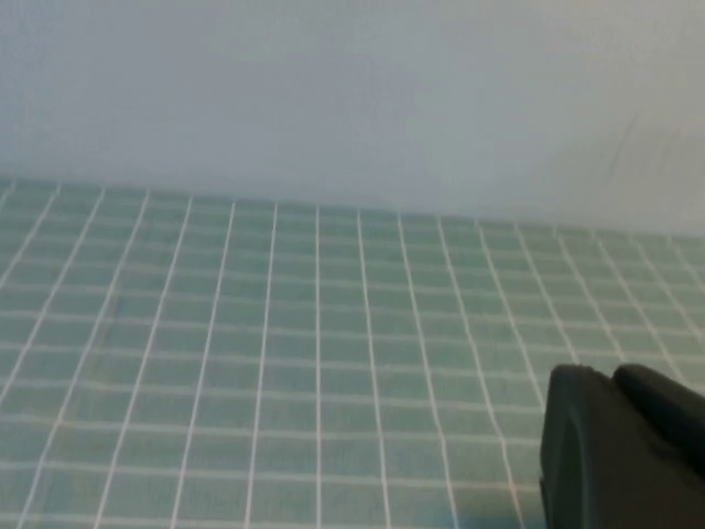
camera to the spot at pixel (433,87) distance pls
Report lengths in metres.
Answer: 0.725 m.
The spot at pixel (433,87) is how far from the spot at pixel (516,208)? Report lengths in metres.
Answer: 0.194 m.
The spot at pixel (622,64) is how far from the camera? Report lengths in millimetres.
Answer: 717 mm.
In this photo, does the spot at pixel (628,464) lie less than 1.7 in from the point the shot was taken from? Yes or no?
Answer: No.
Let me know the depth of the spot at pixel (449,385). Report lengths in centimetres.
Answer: 57.5 cm.
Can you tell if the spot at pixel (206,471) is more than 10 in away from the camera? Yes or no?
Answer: Yes.
